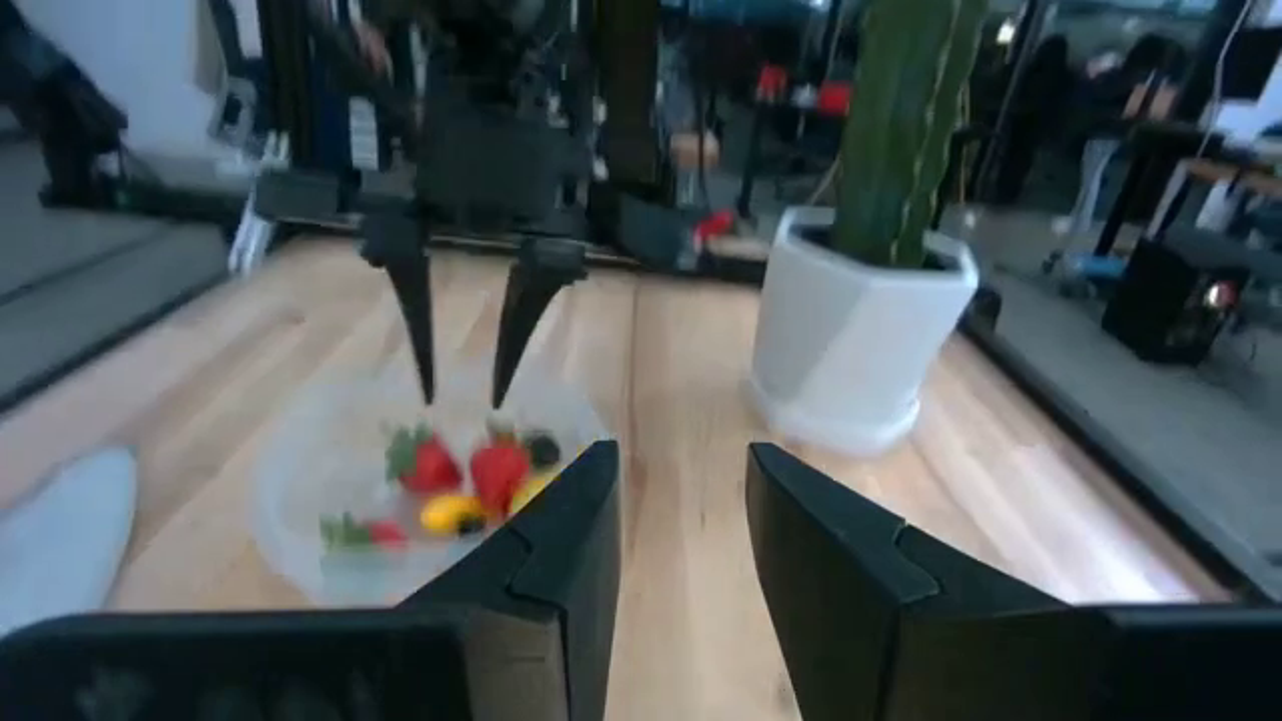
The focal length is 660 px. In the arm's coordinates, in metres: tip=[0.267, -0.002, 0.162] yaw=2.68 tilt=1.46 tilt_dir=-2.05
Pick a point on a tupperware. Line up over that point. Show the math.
Tupperware: pixel (433, 481)
Where the gripper would land: below the image
Gap right in the image ≈ -0.103 m
Gap up in the image ≈ 0.200 m
Image right, in the arm's axes = (cos(yaw), sin(yaw)) = (cos(2.68), sin(2.68)) = (-0.895, 0.445)
Image up, in the arm's axes = (-sin(yaw), cos(yaw)) = (-0.445, -0.895)
Move = gap right · image right + gap up · image up = -0.103 · (-0.895, 0.445) + 0.200 · (-0.445, -0.895) = (0.003, -0.225) m
Target = tip + move = (0.267, -0.002) + (0.003, -0.225) = (0.270, -0.227) m
Length of the move = √(0.003² + (-0.225)²) = 0.225 m
Lined up already (within 0.02 m)? 0.225 ≥ 0.02, so no
